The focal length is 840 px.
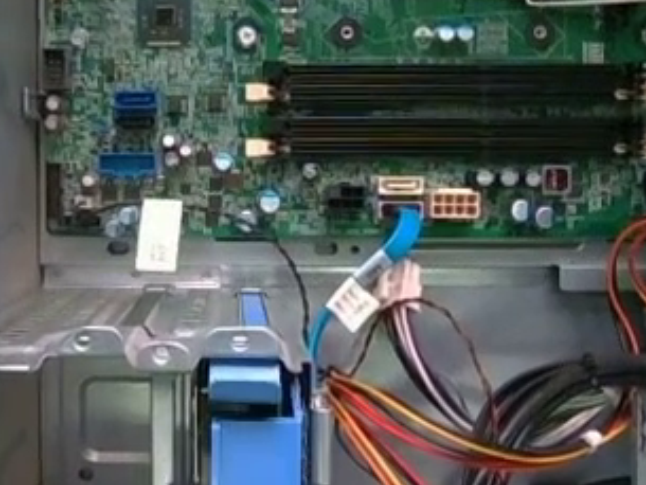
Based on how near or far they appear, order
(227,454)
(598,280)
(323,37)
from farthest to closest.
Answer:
(598,280) > (323,37) > (227,454)

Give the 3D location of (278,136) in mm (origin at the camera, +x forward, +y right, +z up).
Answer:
(323, -18, 41)

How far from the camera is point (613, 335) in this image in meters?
0.366

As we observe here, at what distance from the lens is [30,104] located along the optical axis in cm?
30.6

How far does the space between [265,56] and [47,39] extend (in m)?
0.087

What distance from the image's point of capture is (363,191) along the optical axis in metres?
0.326

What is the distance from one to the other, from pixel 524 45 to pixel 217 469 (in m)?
0.220

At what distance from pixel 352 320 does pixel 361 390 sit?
34 mm

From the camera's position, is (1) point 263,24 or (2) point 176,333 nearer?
(2) point 176,333

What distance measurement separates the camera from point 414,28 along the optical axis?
13.18 inches

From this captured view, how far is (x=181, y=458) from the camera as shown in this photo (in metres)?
0.200

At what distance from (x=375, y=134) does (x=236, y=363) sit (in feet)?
0.517

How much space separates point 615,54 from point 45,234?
23.7 centimetres

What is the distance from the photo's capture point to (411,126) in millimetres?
332

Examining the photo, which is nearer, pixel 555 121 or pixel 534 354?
pixel 555 121

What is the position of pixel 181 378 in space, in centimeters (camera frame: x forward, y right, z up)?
(19.8, -3.4, -3.2)

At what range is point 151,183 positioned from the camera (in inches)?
12.80

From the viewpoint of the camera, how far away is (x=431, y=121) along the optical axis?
0.332 metres

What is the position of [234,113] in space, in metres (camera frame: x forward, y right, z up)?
(0.328, -0.035, 0.051)

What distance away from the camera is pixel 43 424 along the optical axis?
0.343m

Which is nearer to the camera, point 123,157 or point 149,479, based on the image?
point 123,157

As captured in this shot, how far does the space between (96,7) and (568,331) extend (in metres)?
0.232

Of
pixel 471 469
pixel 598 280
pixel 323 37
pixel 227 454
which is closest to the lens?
pixel 227 454
